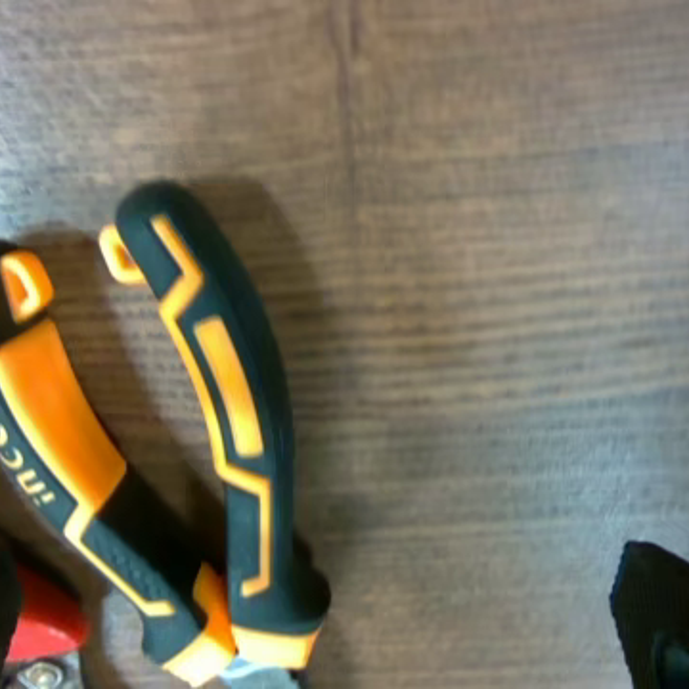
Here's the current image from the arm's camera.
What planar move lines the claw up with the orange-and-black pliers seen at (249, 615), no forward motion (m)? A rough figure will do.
left 0.01 meters / down 0.03 meters

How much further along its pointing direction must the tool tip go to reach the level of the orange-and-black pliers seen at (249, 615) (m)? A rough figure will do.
0.02 meters

